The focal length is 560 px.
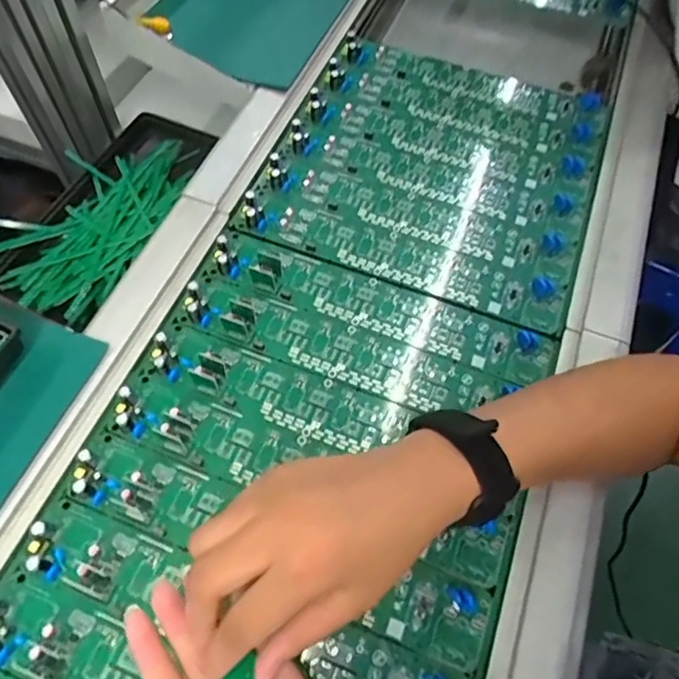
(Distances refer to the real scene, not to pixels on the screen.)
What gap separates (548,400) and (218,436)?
21.8cm

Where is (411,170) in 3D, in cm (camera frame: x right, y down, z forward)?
(6.6, -15.6, 51.2)

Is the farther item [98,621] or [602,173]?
[602,173]

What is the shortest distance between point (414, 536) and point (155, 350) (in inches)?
9.53

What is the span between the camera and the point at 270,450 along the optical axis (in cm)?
38.4

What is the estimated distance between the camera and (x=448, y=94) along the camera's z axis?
1.870 ft

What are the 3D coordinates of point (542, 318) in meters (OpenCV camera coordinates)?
(0.160, -0.016, 0.438)

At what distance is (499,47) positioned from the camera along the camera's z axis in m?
0.837

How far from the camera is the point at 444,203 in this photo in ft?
1.627

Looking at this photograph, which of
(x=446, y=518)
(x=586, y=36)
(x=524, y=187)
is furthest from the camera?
(x=586, y=36)

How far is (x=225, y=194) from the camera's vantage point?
0.479 metres

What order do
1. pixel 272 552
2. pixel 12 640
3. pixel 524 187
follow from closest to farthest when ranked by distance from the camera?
1. pixel 272 552
2. pixel 12 640
3. pixel 524 187

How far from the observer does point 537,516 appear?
33.9 cm

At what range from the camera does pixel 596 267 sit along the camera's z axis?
1.510 feet

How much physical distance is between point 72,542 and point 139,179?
394 mm

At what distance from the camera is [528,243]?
18.58 inches

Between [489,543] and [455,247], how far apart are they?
0.784ft

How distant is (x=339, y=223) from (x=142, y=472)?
0.257 meters

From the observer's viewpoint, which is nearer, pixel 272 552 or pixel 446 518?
pixel 272 552

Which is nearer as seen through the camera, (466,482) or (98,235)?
(466,482)

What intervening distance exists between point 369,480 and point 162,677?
133 millimetres

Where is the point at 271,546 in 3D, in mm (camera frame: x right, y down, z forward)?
(-29, 87, 235)

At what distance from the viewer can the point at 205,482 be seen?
1.221 ft
